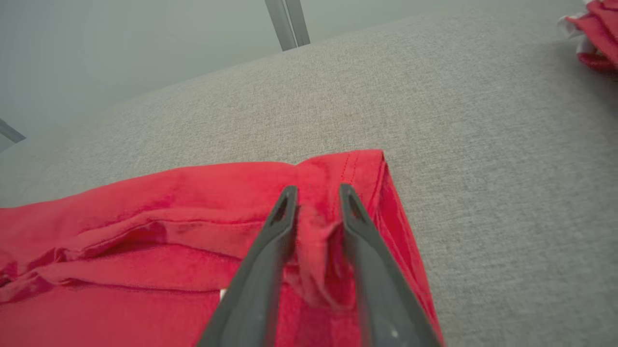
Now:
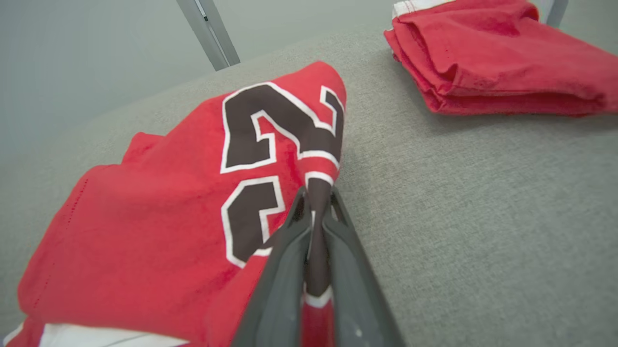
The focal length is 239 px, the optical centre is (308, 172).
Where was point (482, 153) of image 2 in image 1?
out of view
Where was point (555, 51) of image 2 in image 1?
out of view
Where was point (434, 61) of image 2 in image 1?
out of view
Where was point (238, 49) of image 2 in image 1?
[309, 28]
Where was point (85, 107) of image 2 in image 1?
[148, 78]
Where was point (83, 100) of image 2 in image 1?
[146, 70]
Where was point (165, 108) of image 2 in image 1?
[243, 94]
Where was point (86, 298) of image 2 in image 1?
out of view
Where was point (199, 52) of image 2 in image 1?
[267, 27]
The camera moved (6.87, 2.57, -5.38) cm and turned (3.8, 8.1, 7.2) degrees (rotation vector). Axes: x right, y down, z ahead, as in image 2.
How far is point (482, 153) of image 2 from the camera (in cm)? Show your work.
Match in image 1: out of view, so can't triangulate
Depth ≈ 15.4 cm
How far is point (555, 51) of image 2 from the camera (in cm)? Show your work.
Match in image 1: out of view, so can't triangulate
Depth ≈ 17.1 cm
